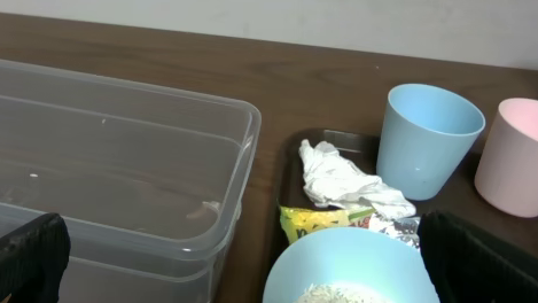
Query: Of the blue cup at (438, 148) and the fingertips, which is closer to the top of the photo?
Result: The blue cup at (438, 148).
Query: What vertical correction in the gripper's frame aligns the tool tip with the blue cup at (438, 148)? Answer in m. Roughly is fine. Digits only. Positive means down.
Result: +0.09
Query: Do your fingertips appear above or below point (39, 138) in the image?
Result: Below.
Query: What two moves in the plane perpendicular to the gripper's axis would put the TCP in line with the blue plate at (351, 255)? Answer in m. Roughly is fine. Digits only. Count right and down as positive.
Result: +0.07, +0.12
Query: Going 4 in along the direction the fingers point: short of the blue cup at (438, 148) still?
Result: Yes.
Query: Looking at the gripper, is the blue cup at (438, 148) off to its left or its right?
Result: right
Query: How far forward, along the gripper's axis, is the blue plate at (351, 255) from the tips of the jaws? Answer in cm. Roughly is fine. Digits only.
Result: 10
